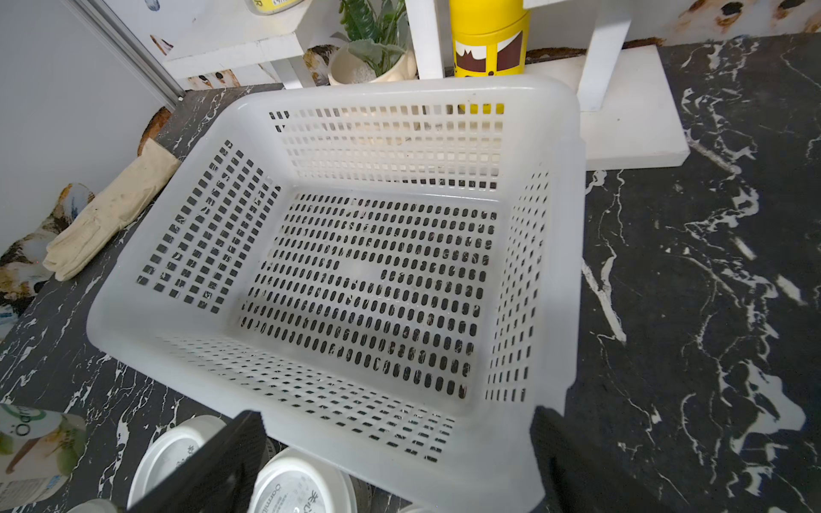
Query: camera frame (x right, y down, z forward): where is the yellow bottle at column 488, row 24 relative to the fingertip point, in centimeters?
Result: (7.9, -24.3, 15.6)
Query: What translation, in centimeters, carries the fingertip point onto the potted plant? Express it along the camera axes: x right, y down, z forward.
Result: (-2.4, -24.5, 20.1)
